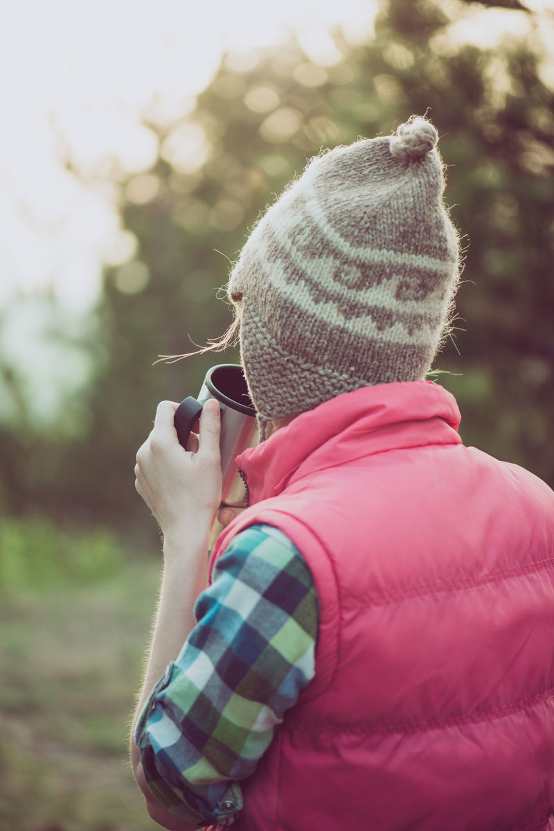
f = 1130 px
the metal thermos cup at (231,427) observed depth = 42.3 inches
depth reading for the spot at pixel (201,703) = 34.0 inches
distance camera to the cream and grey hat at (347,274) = 37.2 inches
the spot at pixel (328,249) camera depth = 37.3 inches
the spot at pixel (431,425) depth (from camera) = 38.3 inches
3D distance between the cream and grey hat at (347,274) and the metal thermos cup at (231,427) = 8.3 inches
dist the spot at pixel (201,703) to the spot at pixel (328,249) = 15.0 inches
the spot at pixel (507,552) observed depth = 36.7 inches
